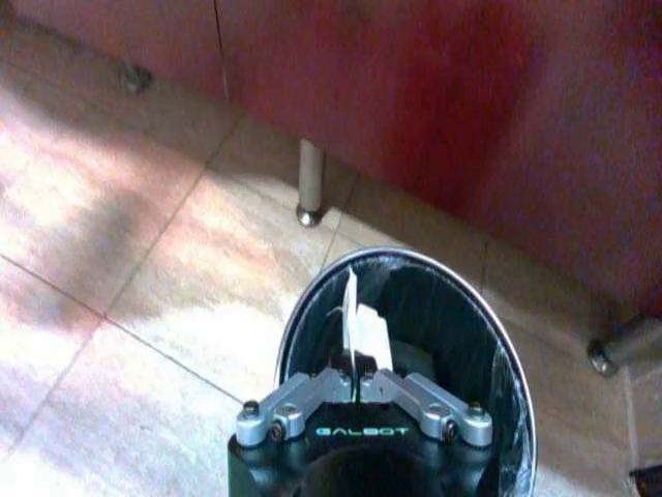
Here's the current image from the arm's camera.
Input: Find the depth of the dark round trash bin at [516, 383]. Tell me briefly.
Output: The depth is 295 millimeters.
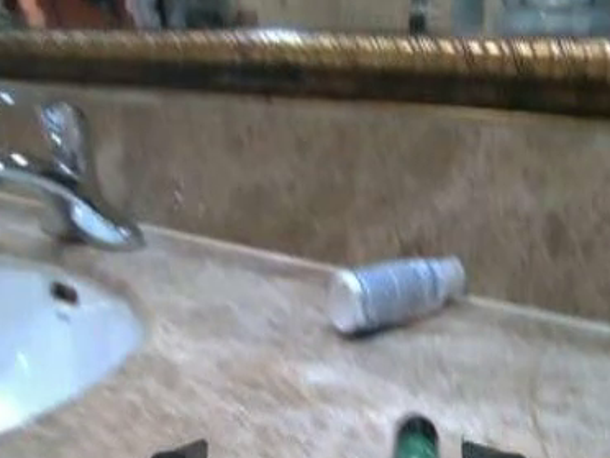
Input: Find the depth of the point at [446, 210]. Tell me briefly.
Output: The depth is 504 millimeters.
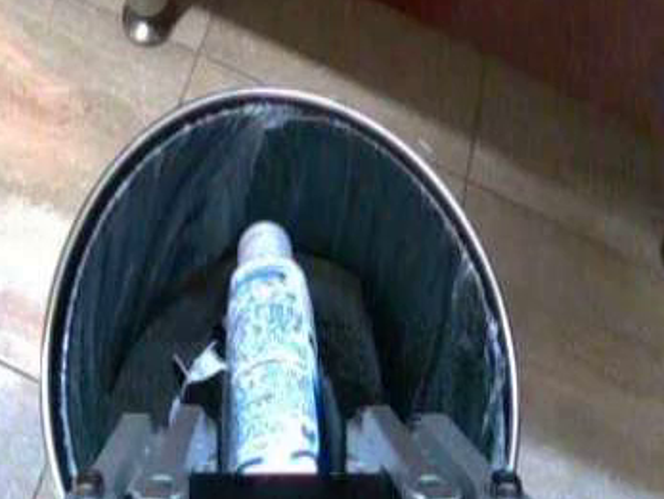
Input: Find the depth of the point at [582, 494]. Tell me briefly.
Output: The depth is 589 millimeters.
